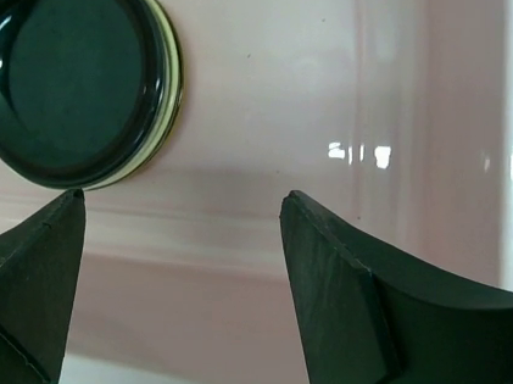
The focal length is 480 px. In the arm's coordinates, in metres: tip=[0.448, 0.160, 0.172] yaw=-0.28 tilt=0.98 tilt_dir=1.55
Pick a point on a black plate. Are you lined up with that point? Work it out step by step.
Black plate: at (67, 64)
Spot straight below the gripper: (283, 182)
Error right in the image: about -0.133 m
Error up in the image: about 0.079 m
Image right, in the arm's axes = (cos(yaw), sin(yaw)) = (cos(-0.28), sin(-0.28)) = (0.961, -0.276)
Image up, in the arm's axes = (-sin(yaw), cos(yaw)) = (0.276, 0.961)
Move = error right * image right + error up * image up = -0.133 * (0.961, -0.276) + 0.079 * (0.276, 0.961) = (-0.106, 0.113) m
Goal = tip + move = (0.448, 0.160) + (-0.106, 0.113) = (0.342, 0.273) m
Length of the move = sqrt((-0.106)^2 + 0.113^2) = 0.155 m
Lined up (within 0.02 m)? 0.155 >= 0.02, so no
